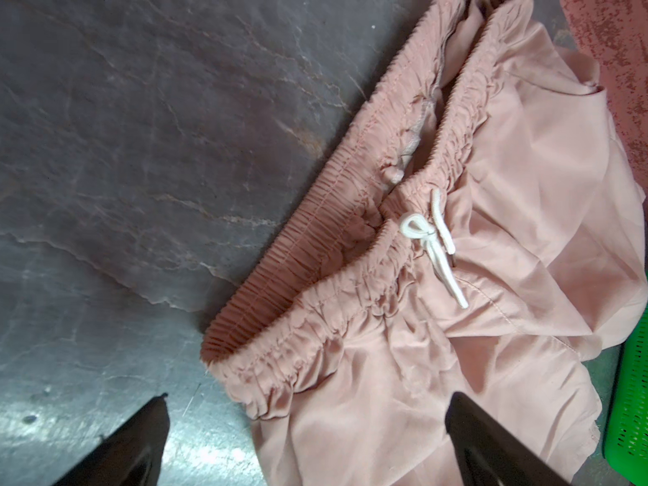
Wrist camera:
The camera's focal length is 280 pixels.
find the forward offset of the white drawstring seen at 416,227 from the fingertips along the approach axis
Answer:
9.6 cm forward.
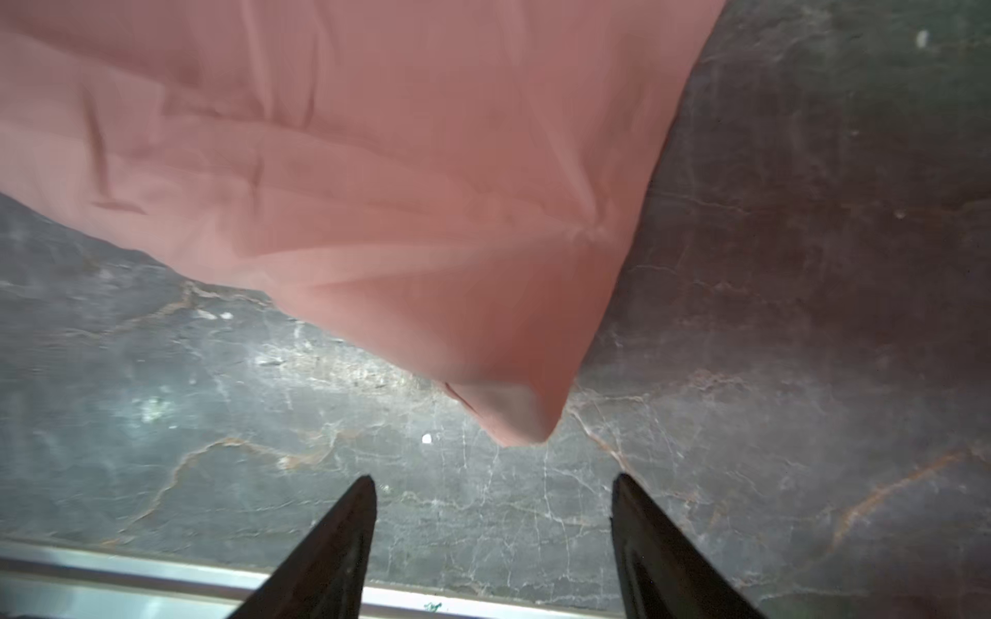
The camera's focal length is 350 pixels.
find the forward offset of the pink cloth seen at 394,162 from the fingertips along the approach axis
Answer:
9.0 cm forward.
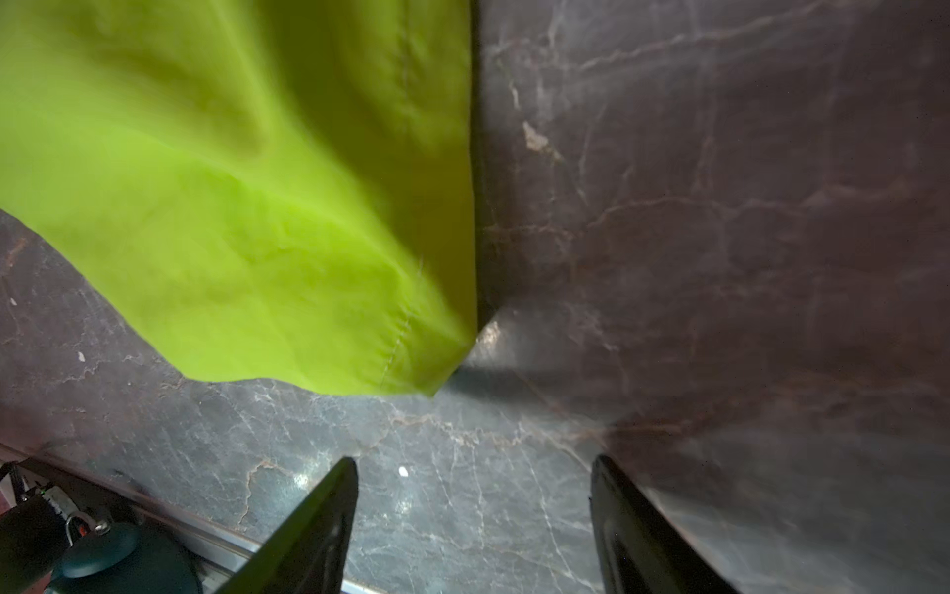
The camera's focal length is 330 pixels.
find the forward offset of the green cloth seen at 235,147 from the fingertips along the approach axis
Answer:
2.2 cm forward.
